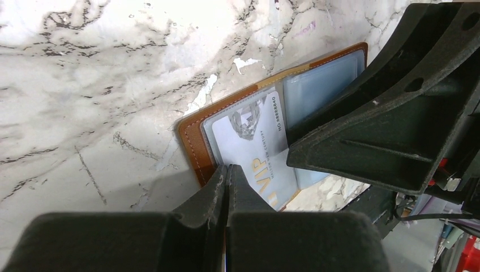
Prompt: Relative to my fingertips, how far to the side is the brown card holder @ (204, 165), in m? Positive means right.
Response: -0.015

